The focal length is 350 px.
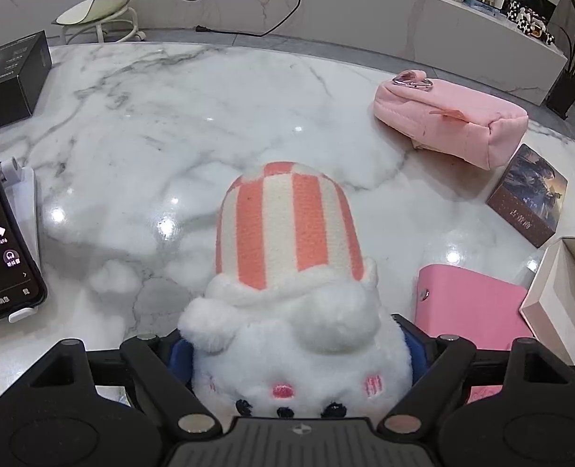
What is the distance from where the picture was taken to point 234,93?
0.895ft

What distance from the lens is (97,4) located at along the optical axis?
2.731 ft

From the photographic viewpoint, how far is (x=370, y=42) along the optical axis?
1189 mm

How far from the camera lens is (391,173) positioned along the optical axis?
24.1cm

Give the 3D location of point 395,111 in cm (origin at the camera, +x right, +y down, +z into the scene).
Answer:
(8.1, -9.2, 24.4)

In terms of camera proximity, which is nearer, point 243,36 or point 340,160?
point 340,160

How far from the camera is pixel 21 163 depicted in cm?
20.6

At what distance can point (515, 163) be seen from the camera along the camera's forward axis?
239 mm

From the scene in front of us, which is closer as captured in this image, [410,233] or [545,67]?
[410,233]

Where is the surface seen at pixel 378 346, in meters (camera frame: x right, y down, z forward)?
(0.026, 0.033, 0.096)

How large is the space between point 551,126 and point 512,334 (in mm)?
1594

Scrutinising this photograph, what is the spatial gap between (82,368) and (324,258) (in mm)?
75

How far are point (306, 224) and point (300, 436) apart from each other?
0.210 feet

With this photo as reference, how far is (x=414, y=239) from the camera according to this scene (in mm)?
211

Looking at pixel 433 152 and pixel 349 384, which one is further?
pixel 433 152

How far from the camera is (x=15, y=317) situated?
0.129 metres

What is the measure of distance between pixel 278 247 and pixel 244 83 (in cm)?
22.5
